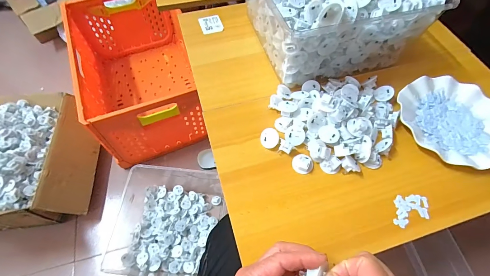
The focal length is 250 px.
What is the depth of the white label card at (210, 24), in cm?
59.0
